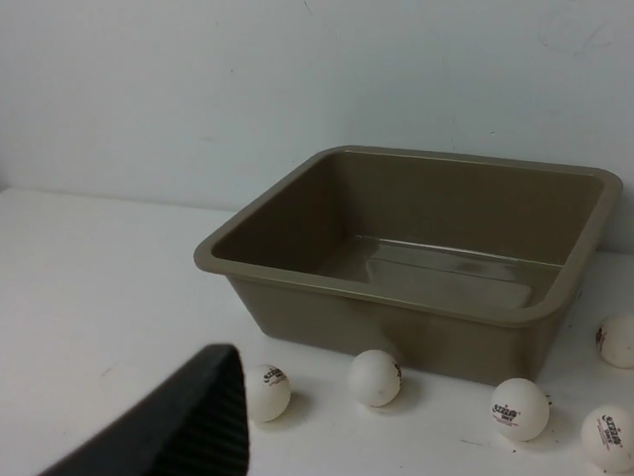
Quick check: the white table tennis ball near (520, 402) wider than 0.05 meters?
Answer:
Nope.
depth from camera for the white table tennis ball near (520, 402)
Answer:
0.506 meters.
